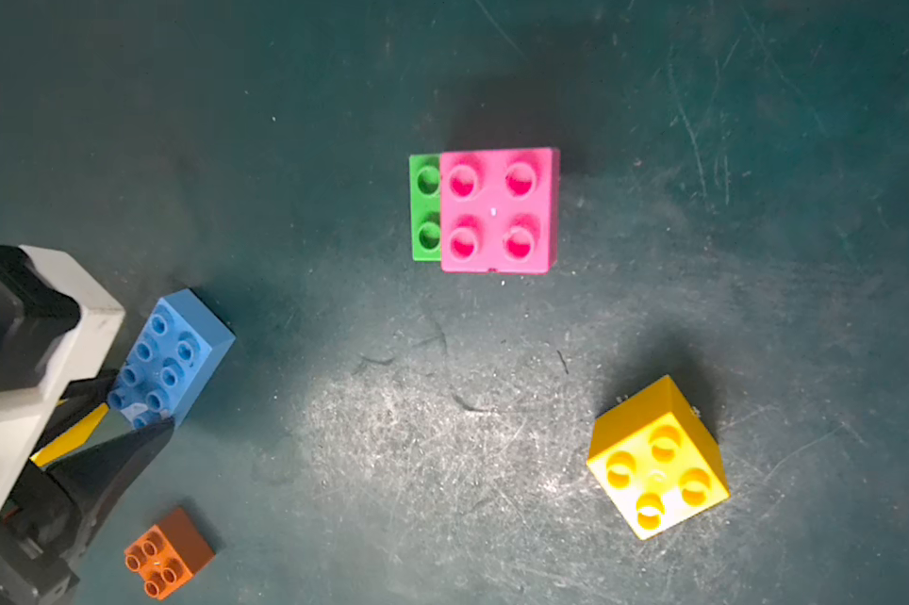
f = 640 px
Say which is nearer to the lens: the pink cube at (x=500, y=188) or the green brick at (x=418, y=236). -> Looks like the pink cube.
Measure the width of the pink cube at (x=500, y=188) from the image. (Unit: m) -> My estimate is 0.03 m.
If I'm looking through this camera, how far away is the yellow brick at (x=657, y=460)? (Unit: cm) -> I'd estimate 20 cm.
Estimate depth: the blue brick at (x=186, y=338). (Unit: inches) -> I'd estimate 11 in.
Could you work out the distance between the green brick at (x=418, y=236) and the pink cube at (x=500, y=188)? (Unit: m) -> Looks like 0.04 m.
